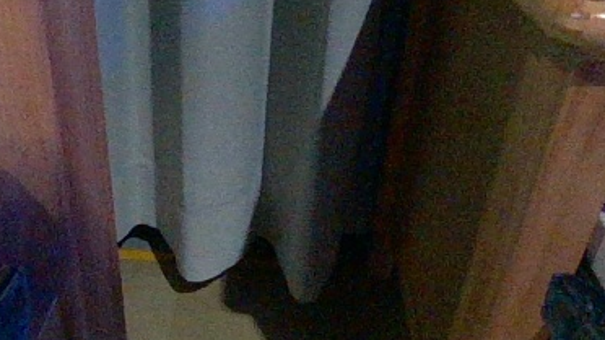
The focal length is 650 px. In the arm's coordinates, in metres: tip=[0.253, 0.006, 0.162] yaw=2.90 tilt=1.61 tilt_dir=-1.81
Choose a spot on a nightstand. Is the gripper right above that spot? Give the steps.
Nightstand: pixel (519, 168)
Going straight down, the gripper lands: below the picture
Offset right in the picture ≈ 0.161 m
Offset up in the picture ≈ 0.242 m
Picture right, in the arm's axes = (cos(yaw), sin(yaw)) = (cos(2.90), sin(2.90)) = (-0.971, 0.239)
Picture up, in the arm's axes = (-sin(yaw), cos(yaw)) = (-0.239, -0.971)
Move = offset right × picture right + offset up × picture up = 0.161 × (-0.971, 0.239) + 0.242 × (-0.239, -0.971) = (-0.214, -0.197) m
Target = tip + move = (0.253, 0.006) + (-0.214, -0.197) = (0.039, -0.191) m
Length of the move = √((-0.214)² + (-0.197)²) = 0.291 m
Lined up (within 0.02 m)? 0.291 ≥ 0.02, so no
